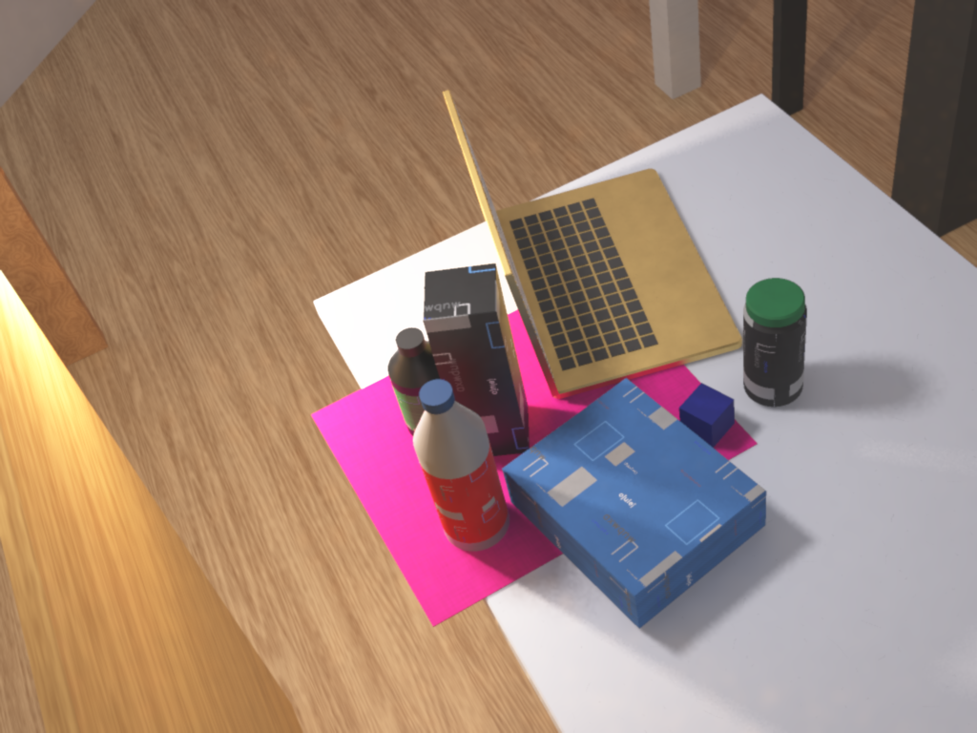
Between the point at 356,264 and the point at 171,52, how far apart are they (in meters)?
1.219

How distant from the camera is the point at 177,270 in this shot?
2853 mm

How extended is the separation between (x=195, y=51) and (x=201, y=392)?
138.7 cm

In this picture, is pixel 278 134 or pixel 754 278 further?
pixel 278 134

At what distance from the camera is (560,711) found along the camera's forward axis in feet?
3.456

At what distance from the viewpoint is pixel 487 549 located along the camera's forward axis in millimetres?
1177

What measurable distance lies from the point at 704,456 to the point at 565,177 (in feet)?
5.884

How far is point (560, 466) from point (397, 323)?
347 mm

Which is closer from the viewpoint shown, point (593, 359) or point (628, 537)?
point (628, 537)

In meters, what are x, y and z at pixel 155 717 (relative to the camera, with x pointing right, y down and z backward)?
(-0.272, 0.286, -0.954)

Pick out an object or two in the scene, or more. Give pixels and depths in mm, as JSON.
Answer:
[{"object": "jar", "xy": [774, 342], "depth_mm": 1151}, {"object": "box", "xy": [635, 500], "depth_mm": 1113}]

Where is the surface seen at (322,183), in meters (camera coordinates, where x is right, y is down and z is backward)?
(-0.425, -0.466, -2.981)

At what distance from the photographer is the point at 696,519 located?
1.088 m

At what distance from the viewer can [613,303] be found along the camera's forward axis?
1350 millimetres

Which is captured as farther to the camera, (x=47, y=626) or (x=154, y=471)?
(x=154, y=471)

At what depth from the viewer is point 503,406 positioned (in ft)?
3.892

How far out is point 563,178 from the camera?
283.9 cm

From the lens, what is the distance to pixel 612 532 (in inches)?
43.08
